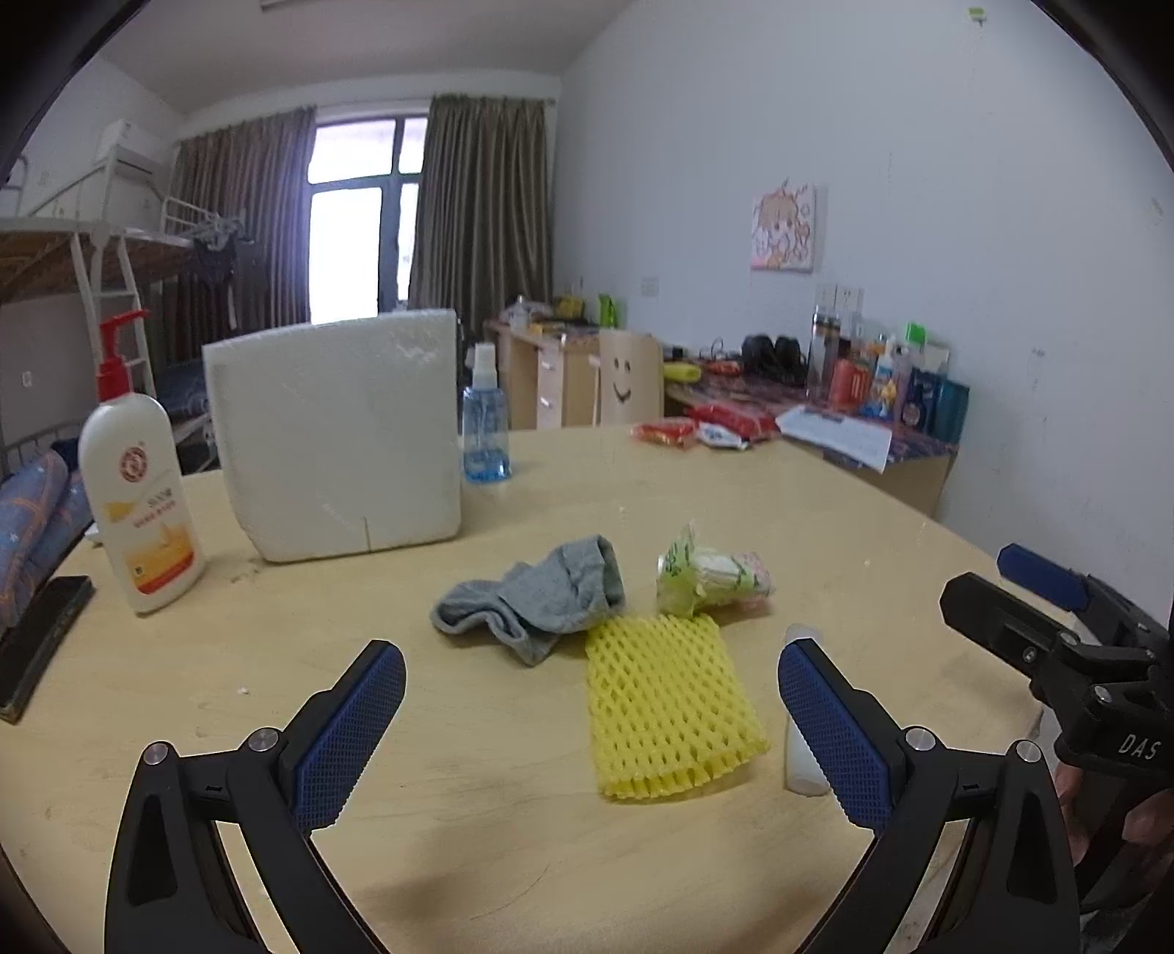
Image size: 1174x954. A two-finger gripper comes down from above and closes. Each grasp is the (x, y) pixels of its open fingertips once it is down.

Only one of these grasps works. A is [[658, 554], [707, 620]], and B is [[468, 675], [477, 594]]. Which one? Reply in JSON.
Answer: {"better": "A", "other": "off_balance"}

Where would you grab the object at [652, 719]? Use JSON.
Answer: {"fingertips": [[579, 665], [630, 568]]}

